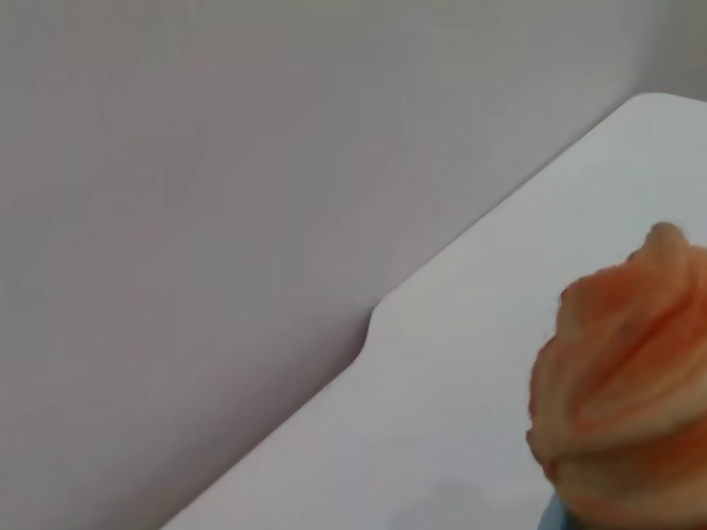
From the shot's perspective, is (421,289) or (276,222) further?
(421,289)

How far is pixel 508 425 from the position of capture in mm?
370

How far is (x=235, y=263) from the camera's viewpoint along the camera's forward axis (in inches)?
13.50

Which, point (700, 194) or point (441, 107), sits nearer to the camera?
point (441, 107)

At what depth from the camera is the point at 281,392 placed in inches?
16.24

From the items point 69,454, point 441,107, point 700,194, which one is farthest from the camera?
point 700,194

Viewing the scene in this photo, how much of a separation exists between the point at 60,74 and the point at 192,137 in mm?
61

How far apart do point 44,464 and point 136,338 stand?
0.065 metres

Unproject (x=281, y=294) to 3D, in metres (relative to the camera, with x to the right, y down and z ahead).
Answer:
(-0.039, 0.016, 0.378)

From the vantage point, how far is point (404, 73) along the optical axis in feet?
1.256

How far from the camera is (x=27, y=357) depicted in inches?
10.91

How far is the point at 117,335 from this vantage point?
30.6 centimetres

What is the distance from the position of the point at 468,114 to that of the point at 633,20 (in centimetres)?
22.9

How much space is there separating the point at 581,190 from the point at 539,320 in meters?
0.151

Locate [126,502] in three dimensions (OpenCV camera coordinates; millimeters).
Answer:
(-113, 118, 350)

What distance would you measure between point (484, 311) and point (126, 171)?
0.245m

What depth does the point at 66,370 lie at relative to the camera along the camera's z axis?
29.3 cm

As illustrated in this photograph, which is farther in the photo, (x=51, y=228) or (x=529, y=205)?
(x=529, y=205)

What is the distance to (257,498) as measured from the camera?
0.350 meters

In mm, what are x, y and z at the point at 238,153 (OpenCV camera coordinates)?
(-52, -50, 317)

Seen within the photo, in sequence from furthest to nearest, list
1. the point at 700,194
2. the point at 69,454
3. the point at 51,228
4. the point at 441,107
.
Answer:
the point at 700,194 > the point at 441,107 > the point at 69,454 > the point at 51,228

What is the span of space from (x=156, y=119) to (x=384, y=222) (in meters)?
0.178

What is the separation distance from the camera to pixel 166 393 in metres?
0.341
